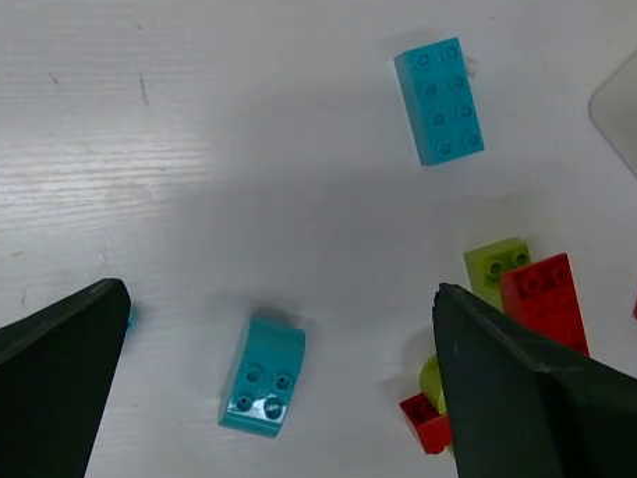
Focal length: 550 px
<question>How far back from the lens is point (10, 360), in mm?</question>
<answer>Approx. 89 mm</answer>
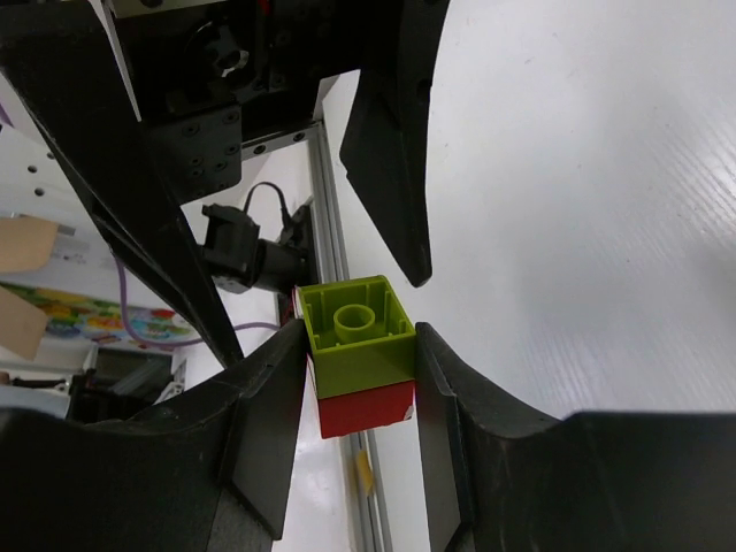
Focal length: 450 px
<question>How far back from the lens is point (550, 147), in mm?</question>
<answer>Approx. 331 mm</answer>
